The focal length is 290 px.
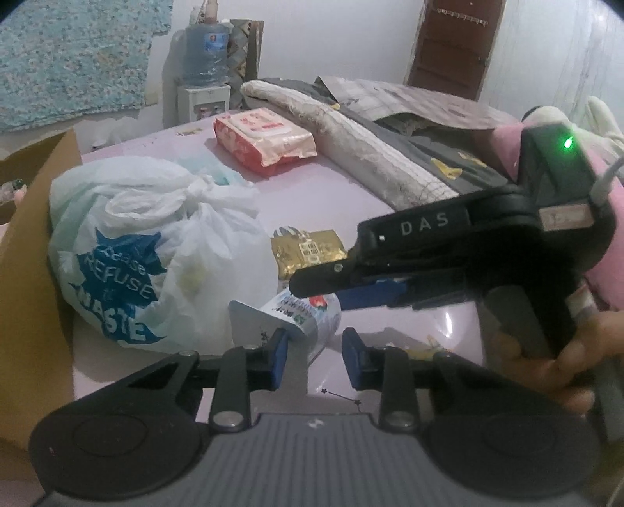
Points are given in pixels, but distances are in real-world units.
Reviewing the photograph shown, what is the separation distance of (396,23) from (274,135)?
2.556 meters

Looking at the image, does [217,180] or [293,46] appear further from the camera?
[293,46]

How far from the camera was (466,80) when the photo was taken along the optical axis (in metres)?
1.938

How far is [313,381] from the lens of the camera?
19.6 cm

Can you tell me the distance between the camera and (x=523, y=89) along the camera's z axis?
157.3 centimetres

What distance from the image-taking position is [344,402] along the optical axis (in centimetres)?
18.7

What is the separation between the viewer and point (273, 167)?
0.400 meters

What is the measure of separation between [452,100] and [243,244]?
3.033 feet

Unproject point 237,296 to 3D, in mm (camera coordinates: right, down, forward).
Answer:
(-51, 20, 179)

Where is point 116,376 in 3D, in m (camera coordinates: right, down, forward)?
(-0.152, 0.084, 0.169)

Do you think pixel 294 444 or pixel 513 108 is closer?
pixel 294 444

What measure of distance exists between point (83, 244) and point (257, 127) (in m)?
0.348

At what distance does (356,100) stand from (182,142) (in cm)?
37.0

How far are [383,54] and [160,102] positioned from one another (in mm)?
1899

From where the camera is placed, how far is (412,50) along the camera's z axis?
7.081ft

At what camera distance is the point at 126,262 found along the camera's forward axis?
0.468 feet

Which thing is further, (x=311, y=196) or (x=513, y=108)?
(x=513, y=108)

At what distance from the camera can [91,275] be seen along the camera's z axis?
13.7cm

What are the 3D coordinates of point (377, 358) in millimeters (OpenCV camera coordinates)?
(22, 33, 100)

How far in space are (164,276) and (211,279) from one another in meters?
0.031

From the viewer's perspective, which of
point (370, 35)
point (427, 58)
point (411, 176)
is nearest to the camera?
point (411, 176)

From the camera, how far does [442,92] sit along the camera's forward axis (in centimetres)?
216.8

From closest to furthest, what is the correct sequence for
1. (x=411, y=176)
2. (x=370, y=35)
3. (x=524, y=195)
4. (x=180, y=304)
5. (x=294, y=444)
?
(x=294, y=444) → (x=524, y=195) → (x=180, y=304) → (x=411, y=176) → (x=370, y=35)
